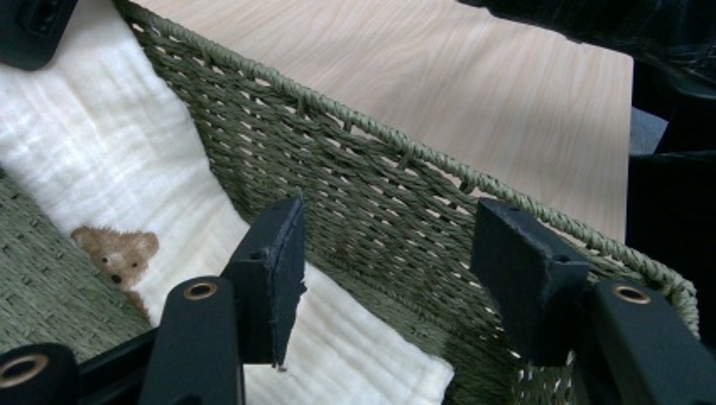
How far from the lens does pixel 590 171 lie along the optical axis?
1.138 ft

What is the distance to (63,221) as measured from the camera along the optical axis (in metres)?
0.166

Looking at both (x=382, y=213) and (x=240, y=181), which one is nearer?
(x=382, y=213)

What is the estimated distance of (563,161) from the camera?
0.348m

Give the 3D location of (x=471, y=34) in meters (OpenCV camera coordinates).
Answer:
(0.144, -0.213, 0.461)

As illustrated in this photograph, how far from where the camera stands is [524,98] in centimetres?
39.7

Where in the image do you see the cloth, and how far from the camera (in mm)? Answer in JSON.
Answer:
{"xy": [108, 161], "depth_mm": 173}

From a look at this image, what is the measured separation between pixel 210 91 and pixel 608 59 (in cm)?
52.5

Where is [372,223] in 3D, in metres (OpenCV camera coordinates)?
(0.007, 0.011, 0.192)

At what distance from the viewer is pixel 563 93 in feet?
1.367

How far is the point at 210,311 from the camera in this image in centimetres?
6.2

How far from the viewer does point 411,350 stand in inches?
8.24

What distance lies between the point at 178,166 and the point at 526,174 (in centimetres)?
28.1

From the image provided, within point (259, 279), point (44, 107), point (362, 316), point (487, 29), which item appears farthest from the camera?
point (487, 29)

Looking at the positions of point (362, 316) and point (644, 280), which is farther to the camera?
point (362, 316)

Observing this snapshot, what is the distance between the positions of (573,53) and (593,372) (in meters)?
0.529

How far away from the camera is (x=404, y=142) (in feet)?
0.491

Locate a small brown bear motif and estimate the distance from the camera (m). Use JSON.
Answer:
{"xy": [119, 253], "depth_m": 0.178}

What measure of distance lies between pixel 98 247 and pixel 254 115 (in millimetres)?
97
